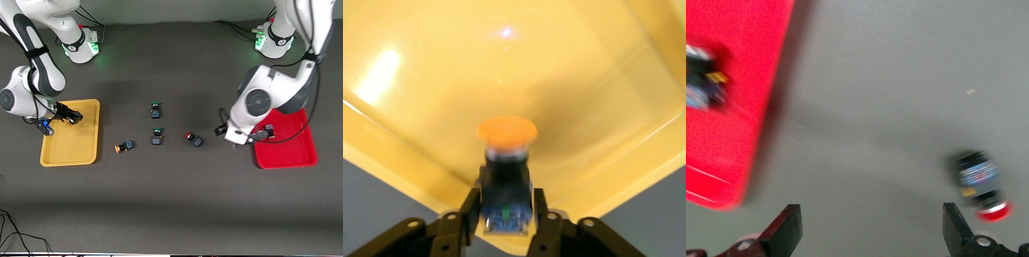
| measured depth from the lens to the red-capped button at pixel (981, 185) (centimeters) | 27.6 |
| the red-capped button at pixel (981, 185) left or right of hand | right |
